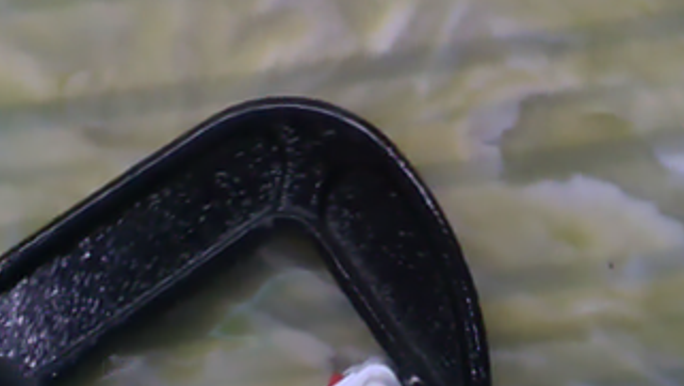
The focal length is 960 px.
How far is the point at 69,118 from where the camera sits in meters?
0.329

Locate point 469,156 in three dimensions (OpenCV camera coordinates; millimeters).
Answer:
(43, -12, 320)

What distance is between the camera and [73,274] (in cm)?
31.5

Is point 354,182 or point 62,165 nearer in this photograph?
point 354,182

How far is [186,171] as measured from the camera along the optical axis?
314 mm

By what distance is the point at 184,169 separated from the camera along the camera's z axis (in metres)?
0.314

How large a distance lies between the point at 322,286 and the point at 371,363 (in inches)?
1.20

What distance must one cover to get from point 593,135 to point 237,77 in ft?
0.395

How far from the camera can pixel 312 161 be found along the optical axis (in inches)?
12.17

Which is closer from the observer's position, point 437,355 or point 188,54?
point 437,355

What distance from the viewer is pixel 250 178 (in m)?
0.311

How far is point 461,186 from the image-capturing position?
1.049 feet

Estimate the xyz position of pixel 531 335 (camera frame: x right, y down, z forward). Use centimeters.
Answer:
(6.3, 4.8, 31.8)

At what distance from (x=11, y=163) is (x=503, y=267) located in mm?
169

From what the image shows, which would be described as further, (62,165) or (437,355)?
(62,165)

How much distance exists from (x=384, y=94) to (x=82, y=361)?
13.2 cm

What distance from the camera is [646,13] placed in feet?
1.036

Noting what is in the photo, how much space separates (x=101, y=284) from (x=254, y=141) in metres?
0.068

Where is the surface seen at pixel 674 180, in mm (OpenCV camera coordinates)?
(110, -4, 315)

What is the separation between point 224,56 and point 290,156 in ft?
0.144

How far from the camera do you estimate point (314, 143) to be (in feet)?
1.014
